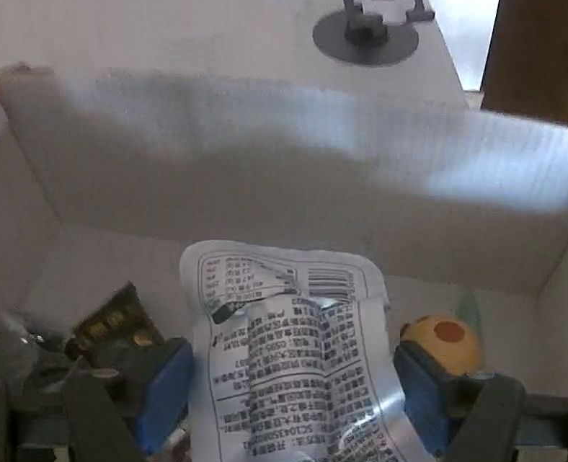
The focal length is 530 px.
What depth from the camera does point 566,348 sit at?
7.61 inches

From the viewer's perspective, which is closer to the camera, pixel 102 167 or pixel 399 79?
pixel 102 167

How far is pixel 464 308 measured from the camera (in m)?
0.252

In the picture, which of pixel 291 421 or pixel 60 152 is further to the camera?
pixel 60 152

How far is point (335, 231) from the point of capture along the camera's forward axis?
9.87 inches

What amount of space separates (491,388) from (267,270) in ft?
0.260

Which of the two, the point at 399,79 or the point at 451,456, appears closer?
the point at 451,456

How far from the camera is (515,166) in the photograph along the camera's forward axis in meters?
0.191

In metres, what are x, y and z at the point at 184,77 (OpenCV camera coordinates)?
(-0.039, -0.060, 0.201)

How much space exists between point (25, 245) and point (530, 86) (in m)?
1.616

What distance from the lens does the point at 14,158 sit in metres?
0.245

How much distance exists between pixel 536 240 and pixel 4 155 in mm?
253

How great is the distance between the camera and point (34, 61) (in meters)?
0.411

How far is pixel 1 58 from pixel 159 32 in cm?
15.2

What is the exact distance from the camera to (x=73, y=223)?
0.298 m

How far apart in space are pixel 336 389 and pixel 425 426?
1.16 inches

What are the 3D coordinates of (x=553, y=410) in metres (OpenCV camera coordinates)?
(0.047, 0.032, 0.083)

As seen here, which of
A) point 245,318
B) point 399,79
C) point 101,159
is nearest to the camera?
point 245,318

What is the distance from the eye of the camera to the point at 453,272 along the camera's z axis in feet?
0.831

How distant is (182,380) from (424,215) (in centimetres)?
14.1

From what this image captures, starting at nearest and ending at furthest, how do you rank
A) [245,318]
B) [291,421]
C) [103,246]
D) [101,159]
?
1. [291,421]
2. [245,318]
3. [101,159]
4. [103,246]

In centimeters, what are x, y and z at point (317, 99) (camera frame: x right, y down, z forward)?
(1.2, -4.8, 19.4)

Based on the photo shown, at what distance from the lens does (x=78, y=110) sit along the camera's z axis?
0.224 metres
